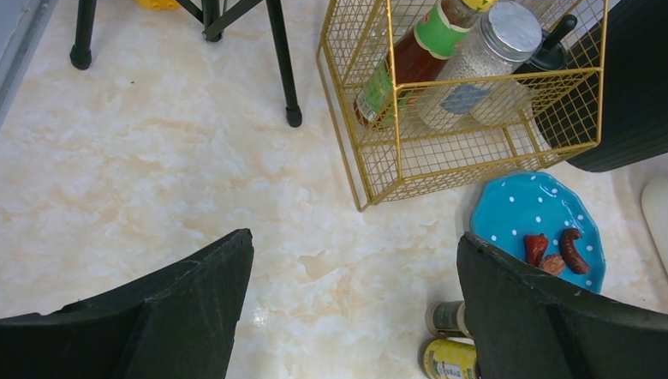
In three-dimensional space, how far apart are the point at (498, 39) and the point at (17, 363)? I'd say 35.6 cm.
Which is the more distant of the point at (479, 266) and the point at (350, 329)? It's the point at (350, 329).
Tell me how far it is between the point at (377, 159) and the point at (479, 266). That's roughly 34.4 cm.
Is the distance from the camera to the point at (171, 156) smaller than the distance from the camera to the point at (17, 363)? No
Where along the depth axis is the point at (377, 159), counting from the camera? Somewhere near 45.8 cm.
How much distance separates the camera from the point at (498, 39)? The depth is 31.3 cm.
